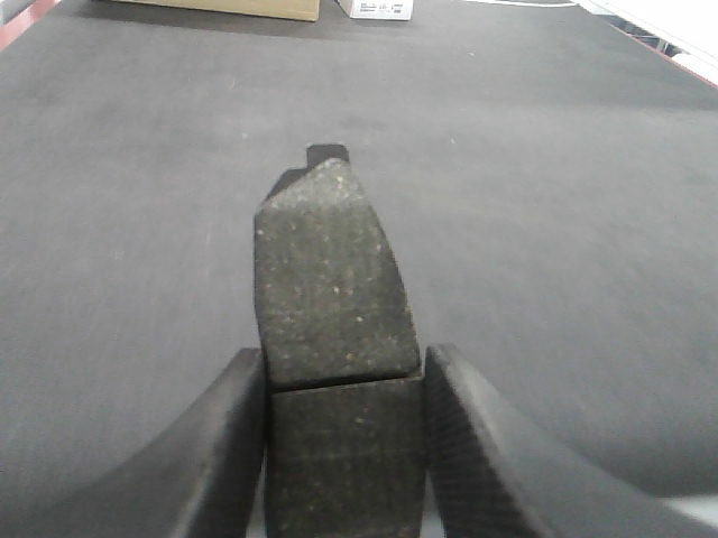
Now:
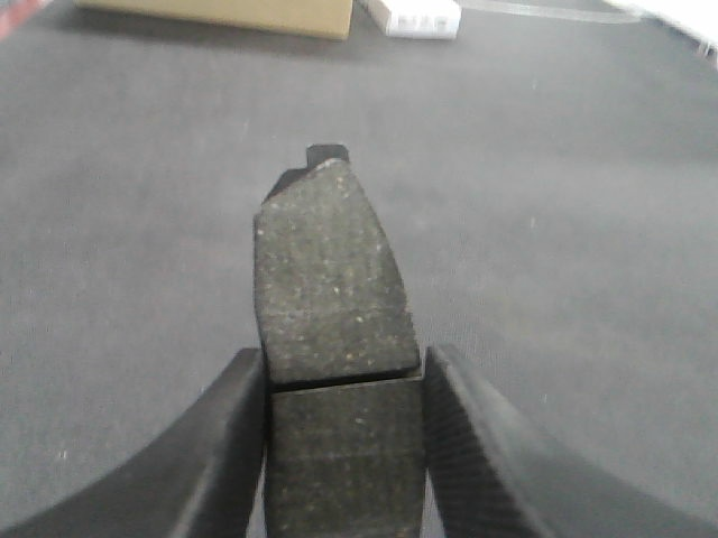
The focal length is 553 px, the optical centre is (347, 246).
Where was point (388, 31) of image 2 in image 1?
[352, 14]
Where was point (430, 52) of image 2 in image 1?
[387, 30]
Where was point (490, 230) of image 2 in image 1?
[420, 145]
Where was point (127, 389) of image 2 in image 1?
[159, 224]
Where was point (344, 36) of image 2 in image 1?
[315, 17]
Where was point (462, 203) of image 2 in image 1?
[401, 129]
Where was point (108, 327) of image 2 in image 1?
[142, 194]
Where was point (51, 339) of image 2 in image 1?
[104, 199]
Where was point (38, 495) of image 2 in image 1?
[109, 270]
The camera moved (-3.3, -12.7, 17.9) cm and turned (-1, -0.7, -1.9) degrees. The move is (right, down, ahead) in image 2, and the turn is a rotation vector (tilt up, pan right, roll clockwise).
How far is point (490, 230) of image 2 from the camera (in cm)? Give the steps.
Match in image 1: (420, 145)
Lens distortion: small
With the camera's turn undone = (420, 145) rotated by (1, 0.7, 1.9) degrees = (431, 137)
Shift in y = 137 - 230 = -93 px
Pixels from centre = 137 - 246 = -109 px
Depth = (focal length * move down - pixels from centre * move ahead) / shift = (553 * (-12.7) - (-109) * 17.9) / (-93) = (-7023.1 - (-1951.1)) / (-93) = -5072 / (-93) = 54.5 cm
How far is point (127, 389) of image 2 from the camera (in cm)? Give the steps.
Match in image 1: (159, 224)
Lens distortion: small
With the camera's turn undone = (159, 224) rotated by (1, 0.7, 1.9) degrees = (167, 208)
Shift in y = 208 - 389 = -181 px
Pixels from centre = 208 - 246 = -38 px
Depth = (focal length * move down - pixels from centre * move ahead) / shift = (553 * (-12.7) - (-38) * 17.9) / (-181) = (-7023.1 - (-680.2)) / (-181) = -6342.9 / (-181) = 35.0 cm
